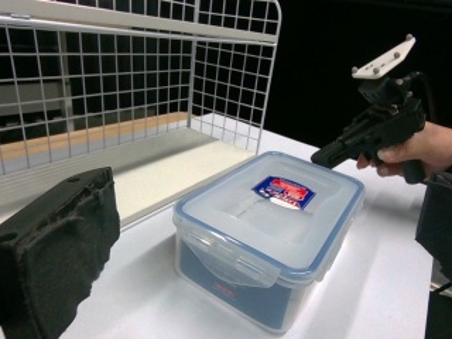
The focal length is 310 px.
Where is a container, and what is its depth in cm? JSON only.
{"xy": [262, 222], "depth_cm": 24.5}
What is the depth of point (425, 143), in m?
0.368
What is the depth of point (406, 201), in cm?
46.4
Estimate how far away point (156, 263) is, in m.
0.280
